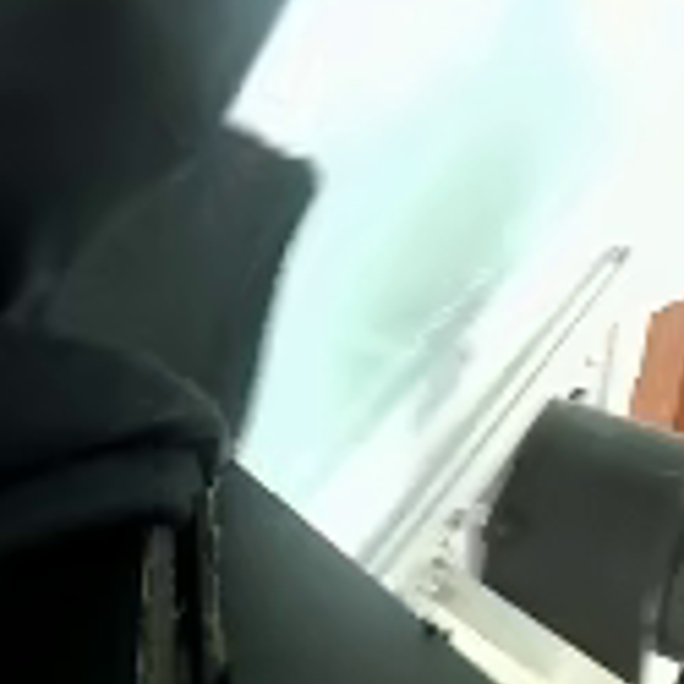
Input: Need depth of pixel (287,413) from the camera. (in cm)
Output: 39.8 cm.
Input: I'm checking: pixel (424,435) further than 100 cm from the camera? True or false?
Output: False.
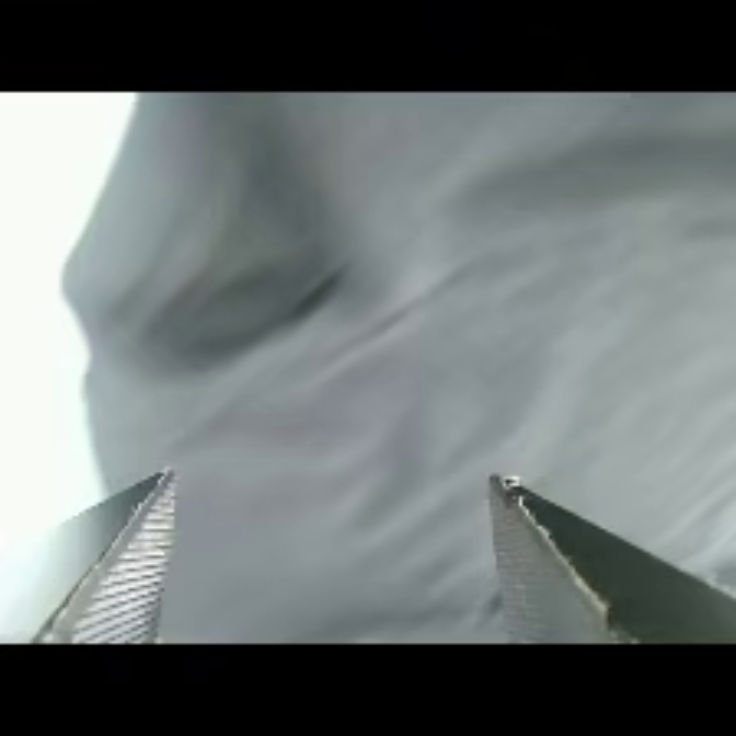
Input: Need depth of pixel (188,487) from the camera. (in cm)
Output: 24.7 cm.
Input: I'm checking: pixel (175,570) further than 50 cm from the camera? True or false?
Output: False.
